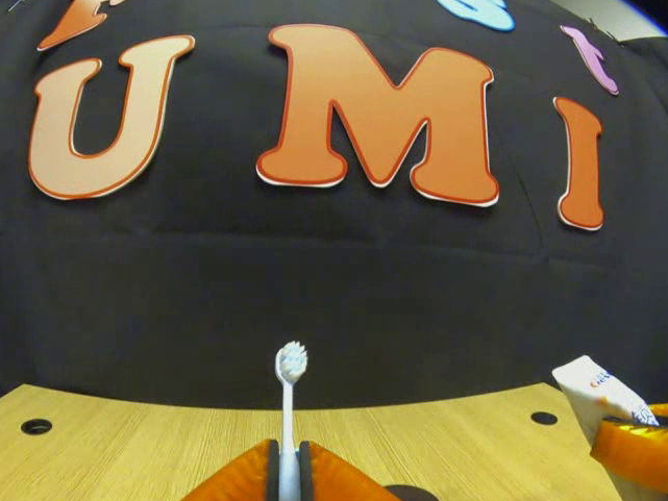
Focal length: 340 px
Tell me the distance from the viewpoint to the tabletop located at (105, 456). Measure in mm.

Its depth is about 279 mm.

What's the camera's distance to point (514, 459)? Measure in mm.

Roughly 349 mm from the viewpoint.

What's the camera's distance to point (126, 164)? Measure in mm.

The depth is 401 mm.

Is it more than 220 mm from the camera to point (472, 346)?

Yes

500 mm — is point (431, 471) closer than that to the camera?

Yes

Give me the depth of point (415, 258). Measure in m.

Roughly 0.502 m.

